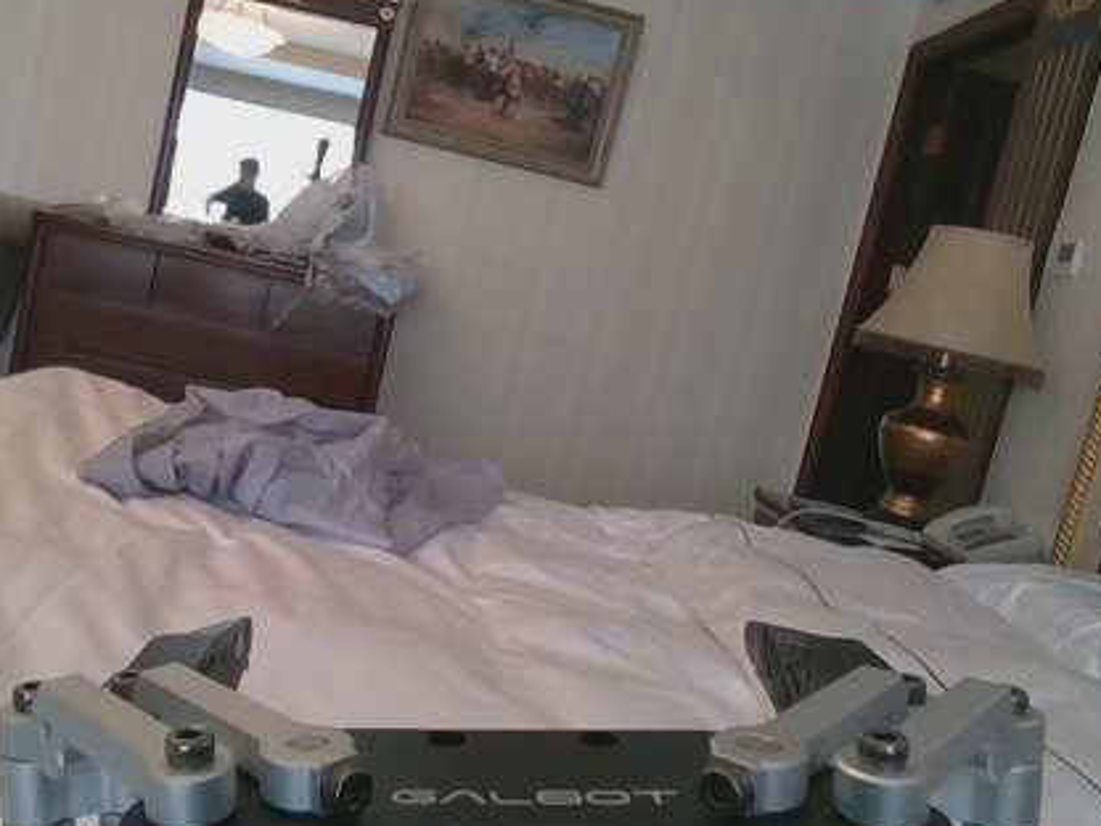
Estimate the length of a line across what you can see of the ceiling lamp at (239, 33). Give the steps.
Actual size ≈ 27.0 cm
Edge pixels: (203, 17), (275, 50)
Apparent size = sqrt((275 - 203)^2 + (50 - 17)^2) = 79 px
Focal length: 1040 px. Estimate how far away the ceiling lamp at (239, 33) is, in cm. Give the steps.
Depth = focal length * actual size / apparent size = 1040 * 27.0 / 79 = 355.4 cm
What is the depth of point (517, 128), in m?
3.644
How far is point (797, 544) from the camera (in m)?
1.613
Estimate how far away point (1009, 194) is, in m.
2.747
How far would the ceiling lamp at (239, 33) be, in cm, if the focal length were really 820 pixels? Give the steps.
Depth = focal length * actual size / apparent size = 820 * 27.0 / 79 = 280.3 cm
